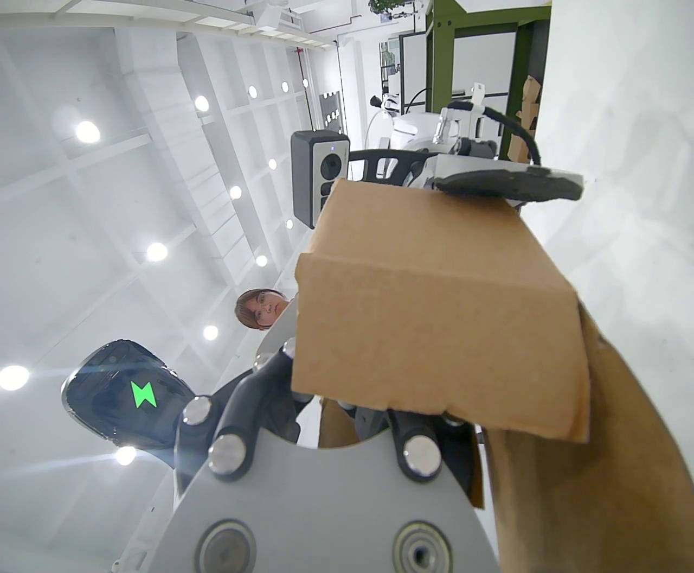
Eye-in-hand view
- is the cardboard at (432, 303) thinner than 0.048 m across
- no
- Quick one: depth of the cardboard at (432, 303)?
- 0.068 m
